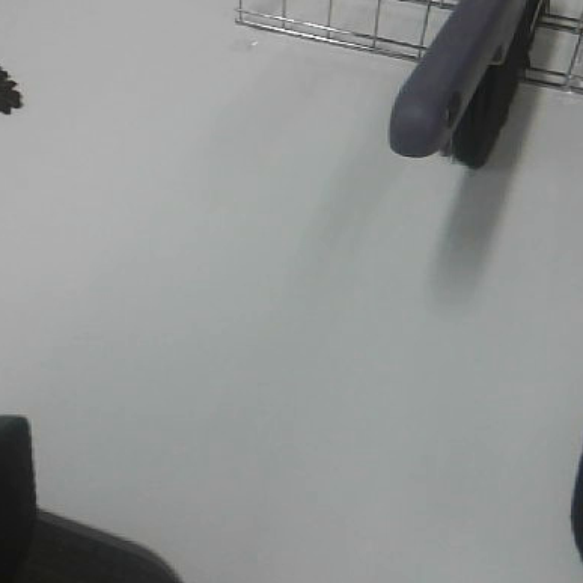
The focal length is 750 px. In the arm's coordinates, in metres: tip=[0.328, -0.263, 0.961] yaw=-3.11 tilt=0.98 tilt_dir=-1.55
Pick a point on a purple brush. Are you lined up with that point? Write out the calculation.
Purple brush: pixel (472, 59)
Where the gripper would land if it went straight down: below the picture
Error right in the picture ≈ 0.086 m
Error up in the picture ≈ 0.243 m
Picture right, in the arm's axes = (cos(yaw), sin(yaw)) = (cos(-3.11), sin(-3.11)) = (-1.000, -0.032)
Picture up, in the arm's axes = (-sin(yaw), cos(yaw)) = (0.032, -1.000)
Move = error right × picture right + error up × picture up = 0.086 × (-1.000, -0.032) + 0.243 × (0.032, -1.000) = (-0.078, -0.246) m
Target = tip + move = (0.328, -0.263) + (-0.078, -0.246) = (0.250, -0.509) m
Distance to move = √((-0.078)² + (-0.246)²) = 0.258 m
Lined up (within 0.02 m)? 0.258 ≥ 0.02, so no
